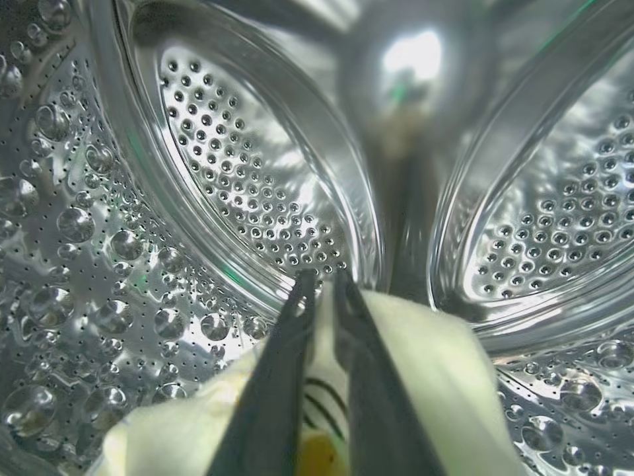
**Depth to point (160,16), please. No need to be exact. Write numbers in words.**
nine inches

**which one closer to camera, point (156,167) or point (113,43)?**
point (113,43)

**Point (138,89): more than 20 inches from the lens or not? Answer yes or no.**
no

